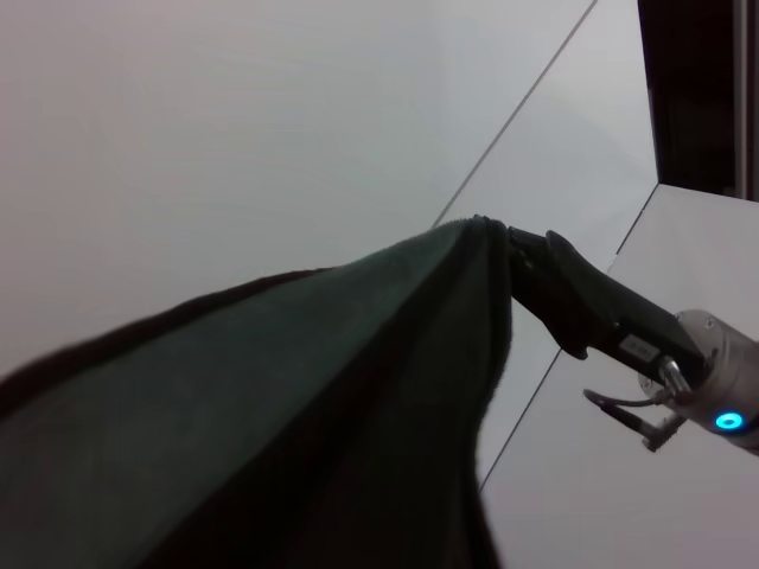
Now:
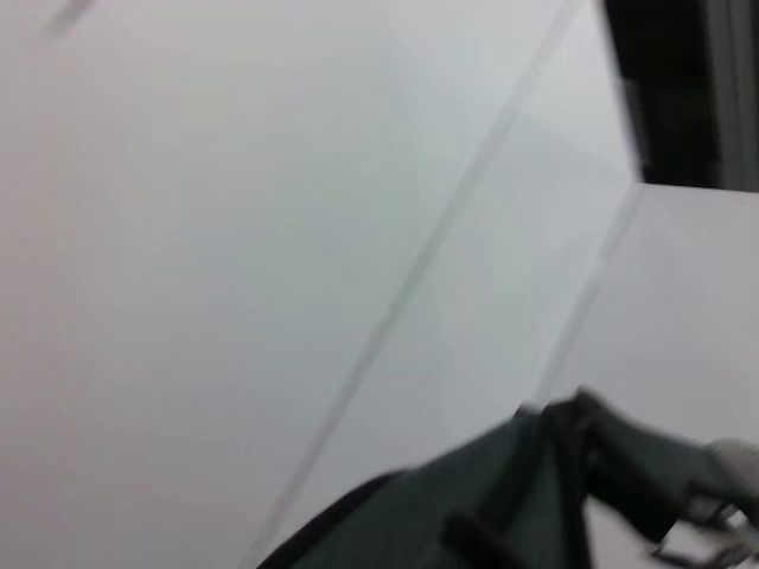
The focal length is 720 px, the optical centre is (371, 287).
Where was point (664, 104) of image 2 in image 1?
[683, 118]
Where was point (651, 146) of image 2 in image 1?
[664, 159]
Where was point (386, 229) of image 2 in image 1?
[399, 181]
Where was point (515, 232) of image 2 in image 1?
[529, 208]
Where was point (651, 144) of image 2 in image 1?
[664, 157]
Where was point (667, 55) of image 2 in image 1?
[691, 67]
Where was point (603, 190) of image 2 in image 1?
[621, 180]
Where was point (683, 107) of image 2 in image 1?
[701, 123]
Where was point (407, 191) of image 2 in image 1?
[425, 144]
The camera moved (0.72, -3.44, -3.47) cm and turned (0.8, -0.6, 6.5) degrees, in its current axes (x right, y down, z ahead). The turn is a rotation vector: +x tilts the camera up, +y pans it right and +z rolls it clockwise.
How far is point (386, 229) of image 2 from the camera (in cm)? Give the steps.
In image 1: (399, 181)
Lens distortion: small
Corrected for the turn = (399, 181) rotated by (-0.8, 0.6, -6.5) degrees = (395, 188)
Shift in y = 188 - 229 = -41 px
Pixels from centre = 188 - 287 = -99 px
Depth = (focal length * move down - pixels from centre * move ahead) / shift = (720 * (-3.44) - (-99) * (-3.47)) / (-41) = (-2476.8 - 343.53) / (-41) = -2820.33 / (-41) = 68.8 cm
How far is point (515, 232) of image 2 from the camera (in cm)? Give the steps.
In image 1: (529, 208)
Lens distortion: small
Corrected for the turn = (529, 208) rotated by (-0.8, 0.6, -6.5) degrees = (527, 200)
Shift in y = 200 - 232 = -32 px
Pixels from centre = 200 - 287 = -87 px
Depth = (focal length * move down - pixels from centre * move ahead) / shift = (720 * (-3.44) - (-87) * (-3.47)) / (-32) = (-2476.8 - 301.89) / (-32) = -2778.69 / (-32) = 86.8 cm
